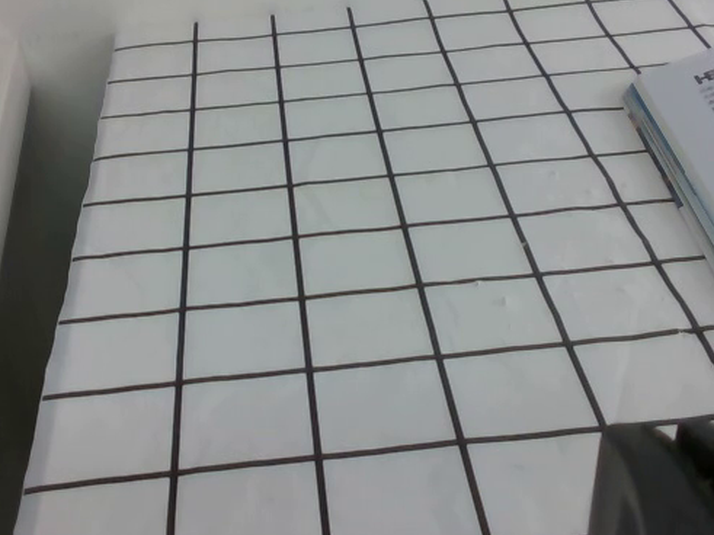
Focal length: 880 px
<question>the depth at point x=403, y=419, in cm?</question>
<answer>31.9 centimetres</answer>
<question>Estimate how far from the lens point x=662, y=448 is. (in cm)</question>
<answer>10.2 centimetres</answer>
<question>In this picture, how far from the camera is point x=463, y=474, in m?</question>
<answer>0.301 metres</answer>
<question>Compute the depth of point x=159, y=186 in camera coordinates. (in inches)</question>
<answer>17.0 inches</answer>
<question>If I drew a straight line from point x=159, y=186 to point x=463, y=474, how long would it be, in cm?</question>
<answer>21.8 centimetres</answer>
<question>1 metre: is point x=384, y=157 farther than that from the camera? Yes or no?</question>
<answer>no</answer>
